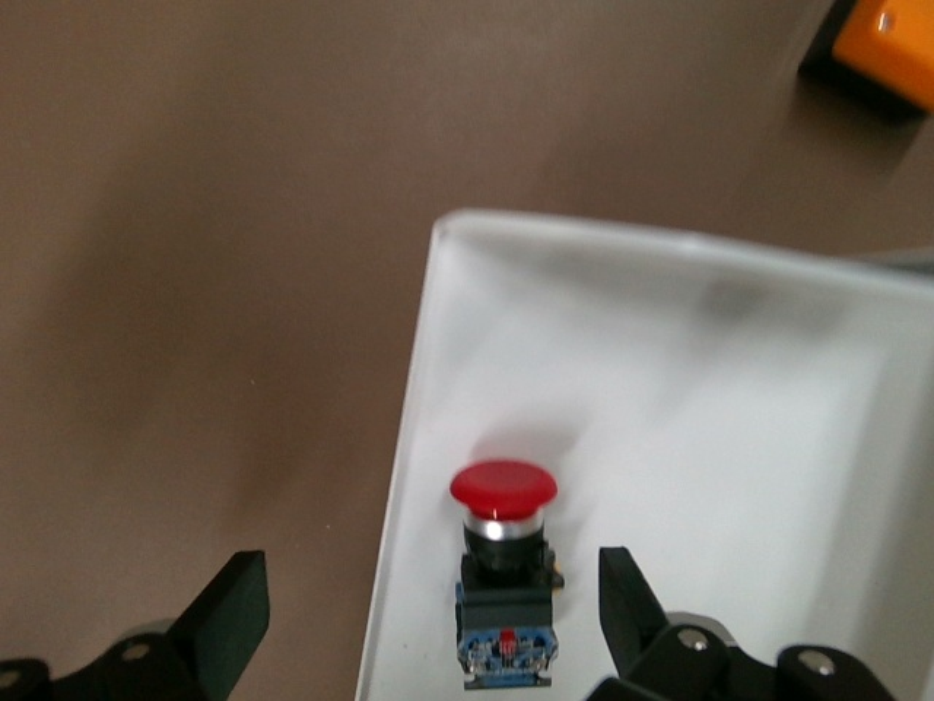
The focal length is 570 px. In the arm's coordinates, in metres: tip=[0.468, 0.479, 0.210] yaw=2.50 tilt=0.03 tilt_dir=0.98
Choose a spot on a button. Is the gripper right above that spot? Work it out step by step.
Button: pixel (504, 571)
Spot straight below the gripper: (441, 477)
Gap right in the image ≈ 0.023 m
Gap up in the image ≈ -0.033 m
Image right, in the arm's axes = (cos(yaw), sin(yaw)) = (cos(2.50), sin(2.50)) = (-0.801, 0.598)
Image up, in the arm's axes = (-sin(yaw), cos(yaw)) = (-0.598, -0.801)
Move = gap right * image right + gap up * image up = 0.023 * (-0.801, 0.598) + (-0.033) * (-0.598, -0.801) = (0.001, 0.040) m
Target = tip + move = (0.468, 0.479) + (0.001, 0.040) = (0.469, 0.519) m
Distance to move = sqrt(0.001^2 + 0.040^2) = 0.040 m
Lined up (within 0.02 m)? 0.040 >= 0.02, so no
